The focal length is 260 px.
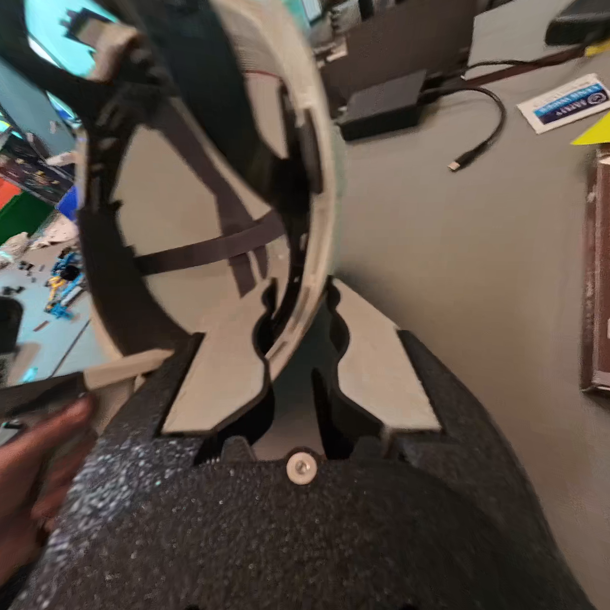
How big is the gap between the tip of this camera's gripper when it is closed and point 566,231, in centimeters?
20.1

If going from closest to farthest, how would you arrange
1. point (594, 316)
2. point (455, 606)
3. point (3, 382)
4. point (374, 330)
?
1. point (455, 606)
2. point (374, 330)
3. point (594, 316)
4. point (3, 382)

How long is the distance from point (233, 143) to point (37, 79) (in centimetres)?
14.4

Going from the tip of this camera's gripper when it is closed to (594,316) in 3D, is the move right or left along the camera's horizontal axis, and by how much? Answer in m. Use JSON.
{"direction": "right", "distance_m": 0.167}

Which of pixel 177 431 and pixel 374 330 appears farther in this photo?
pixel 374 330

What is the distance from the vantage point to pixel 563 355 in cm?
15.8

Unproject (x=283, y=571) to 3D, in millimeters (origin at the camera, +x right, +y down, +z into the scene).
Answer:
(-3, 41, 39)

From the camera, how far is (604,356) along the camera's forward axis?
0.444 feet

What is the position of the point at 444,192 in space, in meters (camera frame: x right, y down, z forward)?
(0.138, -0.111, 0.252)

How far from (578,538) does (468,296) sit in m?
0.14

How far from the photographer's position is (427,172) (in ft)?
0.90

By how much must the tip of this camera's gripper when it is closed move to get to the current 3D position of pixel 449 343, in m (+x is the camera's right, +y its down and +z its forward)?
(0.107, 0.044, 0.036)

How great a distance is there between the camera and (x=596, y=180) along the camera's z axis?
0.18m

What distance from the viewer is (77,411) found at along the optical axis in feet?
0.59

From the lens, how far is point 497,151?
0.25m

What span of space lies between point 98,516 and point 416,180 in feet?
1.08

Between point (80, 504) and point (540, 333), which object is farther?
point (540, 333)

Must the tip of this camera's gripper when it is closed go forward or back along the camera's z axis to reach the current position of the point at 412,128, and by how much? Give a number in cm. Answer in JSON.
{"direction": "forward", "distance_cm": 16.6}

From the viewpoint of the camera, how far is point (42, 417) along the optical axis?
0.592 ft

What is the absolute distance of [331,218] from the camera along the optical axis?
0.12 m

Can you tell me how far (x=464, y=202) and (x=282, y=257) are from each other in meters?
0.19

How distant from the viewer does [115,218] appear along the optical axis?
217 mm

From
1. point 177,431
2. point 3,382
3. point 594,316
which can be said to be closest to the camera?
point 177,431

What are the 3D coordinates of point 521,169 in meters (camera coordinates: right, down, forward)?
(0.192, -0.120, 0.227)

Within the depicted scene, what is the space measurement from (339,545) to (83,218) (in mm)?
279

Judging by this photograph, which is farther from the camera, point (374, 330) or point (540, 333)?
point (540, 333)

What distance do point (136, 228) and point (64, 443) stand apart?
6.79 inches
